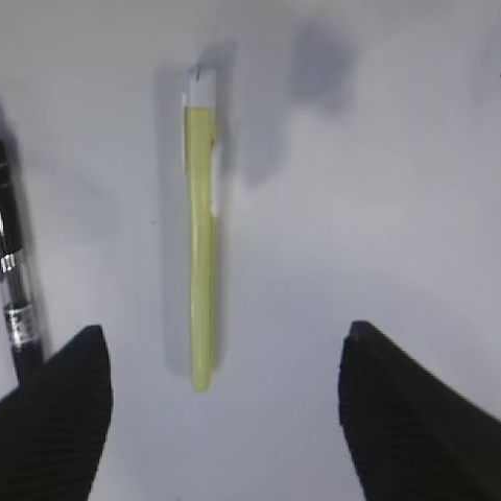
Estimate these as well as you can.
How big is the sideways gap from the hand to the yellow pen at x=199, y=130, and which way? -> left 0.2 inches
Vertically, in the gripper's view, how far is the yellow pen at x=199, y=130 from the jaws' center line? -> up 1.3 inches
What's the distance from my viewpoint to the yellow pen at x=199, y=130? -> roughly 6.8 inches
